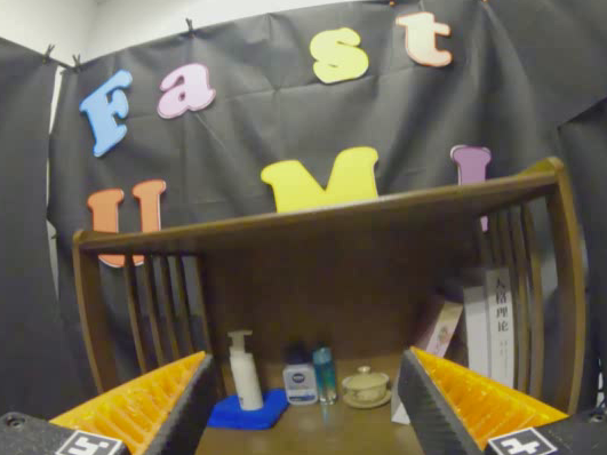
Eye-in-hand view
Q1. Check whether the distance from the camera to the surface at [117, 175] is below 200 centimeters. Return JSON.
A1. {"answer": true}

Q2. depth from camera for the surface at [125, 135]
Use centimeters. Return JSON.
A2. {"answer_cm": 116.7}

Q3. Which has the larger distance to the camera, the cup at [364, 384] or the worktop at [309, 444]? Return JSON.
A3. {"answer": "cup"}

Q4. Give me the direct distance from the worktop at [309, 444] to the surface at [498, 358]. Use centimeters. Return JSON.
A4. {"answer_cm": 32.0}

Q5. From the camera, how far is the surface at [519, 69]? Use centimeters. Return JSON.
A5. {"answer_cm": 92.6}

Q6. If you measured from the camera, would the surface at [12, 148] or the surface at [498, 358] be closer? Return JSON.
A6. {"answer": "surface at [498, 358]"}

Q7. Need depth of the surface at [374, 77] from the camera. Use centimeters. Return JSON.
A7. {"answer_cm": 103.1}

Q8. So how far away from us is the surface at [310, 46] in this picture? Use centimeters. Return JSON.
A8. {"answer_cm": 109.3}

